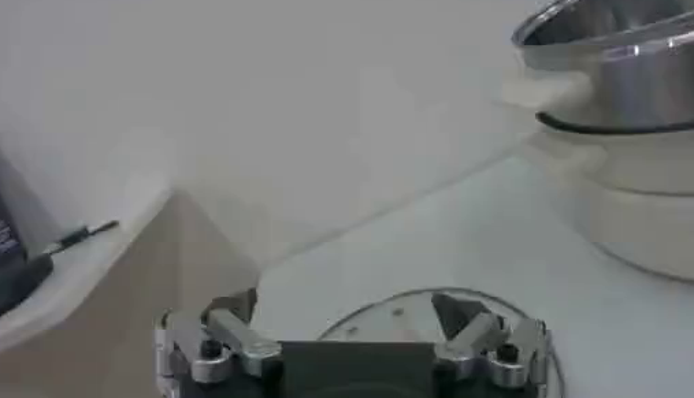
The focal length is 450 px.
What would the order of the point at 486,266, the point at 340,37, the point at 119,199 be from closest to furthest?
the point at 486,266, the point at 340,37, the point at 119,199

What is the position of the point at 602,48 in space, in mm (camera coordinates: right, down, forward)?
(173, -102, 311)

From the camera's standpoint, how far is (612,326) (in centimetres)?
38.1

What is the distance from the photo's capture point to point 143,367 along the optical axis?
828 mm

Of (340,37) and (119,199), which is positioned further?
(119,199)

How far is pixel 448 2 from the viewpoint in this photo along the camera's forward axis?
641 millimetres

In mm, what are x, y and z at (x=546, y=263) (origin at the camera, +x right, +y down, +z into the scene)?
(207, 67, 482)

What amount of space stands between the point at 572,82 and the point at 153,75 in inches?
22.06

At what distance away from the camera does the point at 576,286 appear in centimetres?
43.5

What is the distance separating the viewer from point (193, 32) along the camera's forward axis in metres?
0.63

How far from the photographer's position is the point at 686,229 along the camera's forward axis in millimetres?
346

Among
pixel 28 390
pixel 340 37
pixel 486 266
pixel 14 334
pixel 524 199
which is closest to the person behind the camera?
pixel 14 334

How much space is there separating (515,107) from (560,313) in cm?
19.1

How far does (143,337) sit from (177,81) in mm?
467

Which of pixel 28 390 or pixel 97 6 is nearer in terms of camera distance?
pixel 97 6

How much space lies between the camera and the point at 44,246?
0.73 m

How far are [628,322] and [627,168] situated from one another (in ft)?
0.42

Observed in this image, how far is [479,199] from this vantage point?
65.4 centimetres

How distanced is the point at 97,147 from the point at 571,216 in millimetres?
673

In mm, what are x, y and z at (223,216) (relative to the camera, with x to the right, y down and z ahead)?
(-206, 30, 744)

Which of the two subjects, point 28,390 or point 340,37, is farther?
point 28,390

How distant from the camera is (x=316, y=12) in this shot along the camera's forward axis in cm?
63.4

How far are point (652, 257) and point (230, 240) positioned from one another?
1.926 ft
